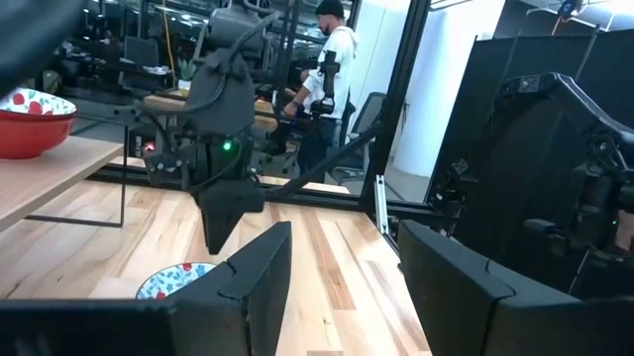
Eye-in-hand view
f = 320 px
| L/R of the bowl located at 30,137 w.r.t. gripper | left |
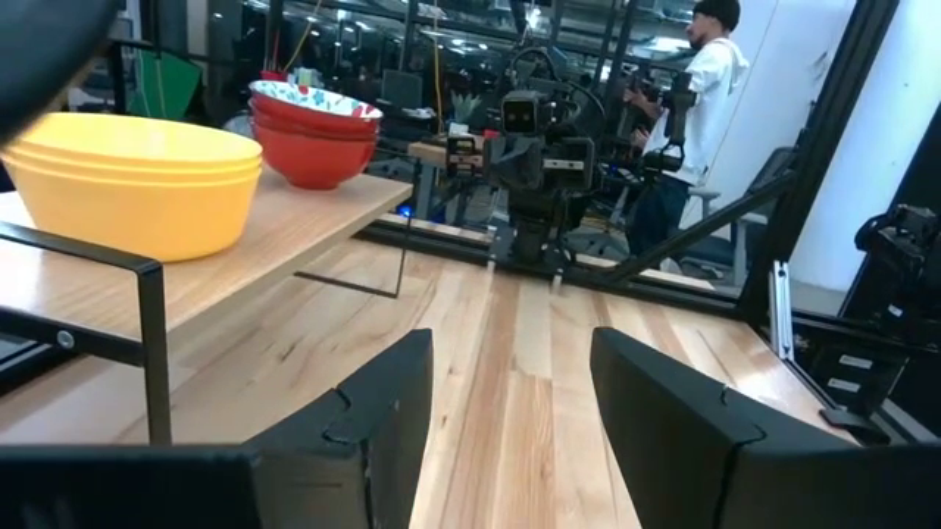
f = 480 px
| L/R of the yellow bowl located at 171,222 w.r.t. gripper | left |
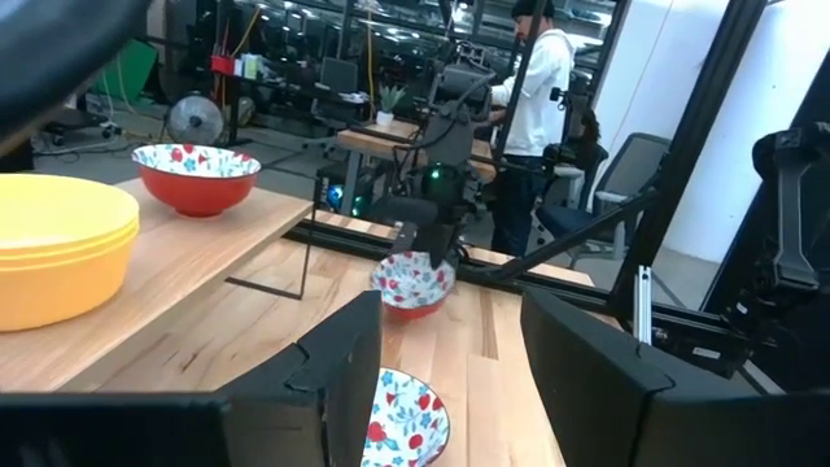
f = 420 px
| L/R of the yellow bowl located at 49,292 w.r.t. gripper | left |
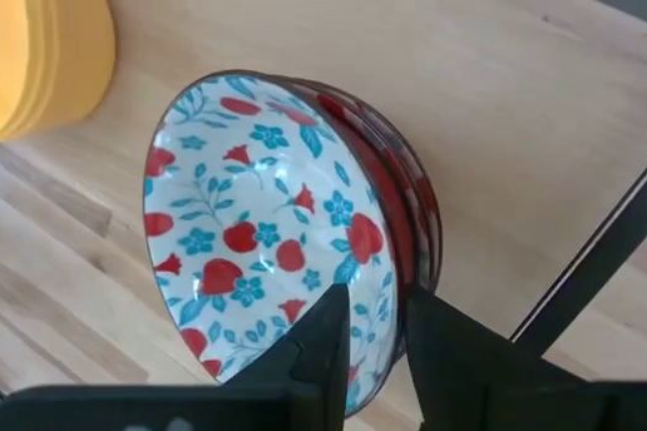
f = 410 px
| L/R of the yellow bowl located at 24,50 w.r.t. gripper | left |
